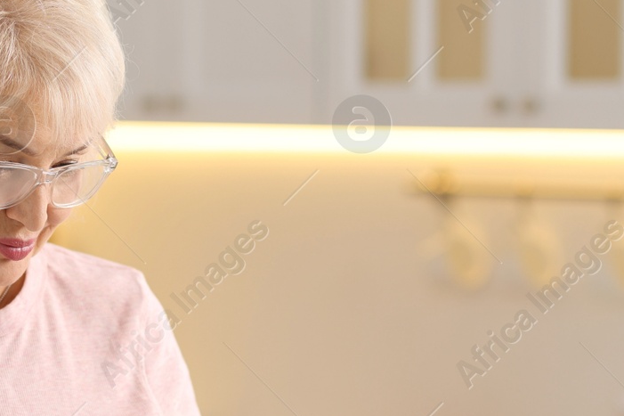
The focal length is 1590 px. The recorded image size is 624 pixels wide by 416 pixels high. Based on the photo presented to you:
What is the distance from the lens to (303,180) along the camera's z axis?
10.3 feet

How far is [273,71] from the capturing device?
9.04 ft

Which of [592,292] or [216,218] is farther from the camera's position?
[216,218]

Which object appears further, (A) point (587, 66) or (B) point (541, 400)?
(B) point (541, 400)

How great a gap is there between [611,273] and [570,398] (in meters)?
0.23

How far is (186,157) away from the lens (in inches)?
132

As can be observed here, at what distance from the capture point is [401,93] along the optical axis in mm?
2592

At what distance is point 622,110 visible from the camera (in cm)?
233

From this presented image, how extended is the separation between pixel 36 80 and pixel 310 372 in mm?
1814

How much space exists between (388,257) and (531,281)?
0.32 meters

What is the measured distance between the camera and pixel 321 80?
269 centimetres

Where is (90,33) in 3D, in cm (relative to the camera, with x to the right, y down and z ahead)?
(-21, -17, 151)

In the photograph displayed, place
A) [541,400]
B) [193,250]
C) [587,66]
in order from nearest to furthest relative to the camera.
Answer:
1. [587,66]
2. [541,400]
3. [193,250]

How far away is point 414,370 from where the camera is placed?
3.01 m

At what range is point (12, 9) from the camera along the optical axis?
58.0 inches

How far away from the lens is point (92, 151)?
4.89 feet

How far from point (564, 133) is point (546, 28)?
252mm

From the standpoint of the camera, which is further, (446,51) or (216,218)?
(216,218)

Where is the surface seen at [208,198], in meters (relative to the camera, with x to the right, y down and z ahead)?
(-0.21, -0.02, 3.31)

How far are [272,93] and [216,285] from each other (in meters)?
0.69

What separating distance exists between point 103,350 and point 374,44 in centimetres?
121

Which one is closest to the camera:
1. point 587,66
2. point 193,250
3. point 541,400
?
point 587,66

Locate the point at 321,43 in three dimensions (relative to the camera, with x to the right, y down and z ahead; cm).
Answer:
(2, -28, 270)
